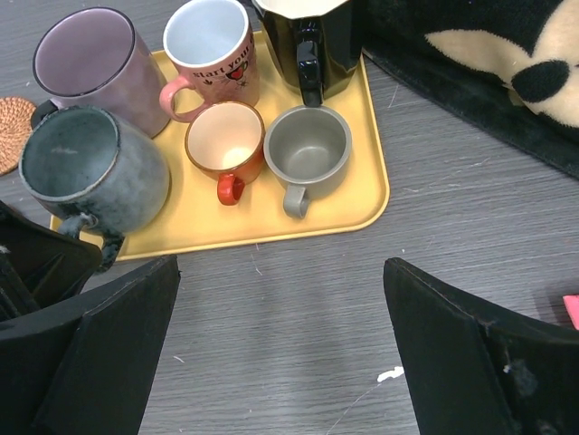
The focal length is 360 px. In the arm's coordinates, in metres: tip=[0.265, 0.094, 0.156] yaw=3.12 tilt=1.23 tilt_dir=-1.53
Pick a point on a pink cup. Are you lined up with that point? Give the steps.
Pink cup: at (208, 36)
Spot straight below the gripper: (312, 305)
Gap right in the picture ≈ -0.075 m
Gap up in the picture ≈ 0.214 m
Picture right, in the arm's axes = (cos(yaw), sin(yaw)) = (cos(3.12), sin(3.12)) = (-1.000, 0.022)
Picture up, in the arm's axes = (-sin(yaw), cos(yaw)) = (-0.022, -1.000)
Move = gap right * picture right + gap up * picture up = -0.075 * (-1.000, 0.022) + 0.214 * (-0.022, -1.000) = (0.070, -0.216) m
New position = tip + move = (0.265, 0.094) + (0.070, -0.216) = (0.335, -0.122) m
Length of the move = sqrt(0.070^2 + (-0.216)^2) = 0.227 m
Lined up (within 0.02 m)? 0.227 >= 0.02, so no
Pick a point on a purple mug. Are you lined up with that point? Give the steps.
Purple mug: at (93, 61)
Spot straight below the gripper: (312, 305)
Gap right in the picture ≈ -0.190 m
Gap up in the picture ≈ 0.216 m
Picture right, in the arm's axes = (cos(yaw), sin(yaw)) = (cos(3.12), sin(3.12)) = (-1.000, 0.022)
Picture up, in the arm's axes = (-sin(yaw), cos(yaw)) = (-0.022, -1.000)
Move = gap right * picture right + gap up * picture up = -0.190 * (-1.000, 0.022) + 0.216 * (-0.022, -1.000) = (0.185, -0.220) m
New position = tip + move = (0.265, 0.094) + (0.185, -0.220) = (0.450, -0.126) m
Length of the move = sqrt(0.185^2 + (-0.220)^2) = 0.287 m
Lined up (within 0.02 m)? 0.287 >= 0.02, so no
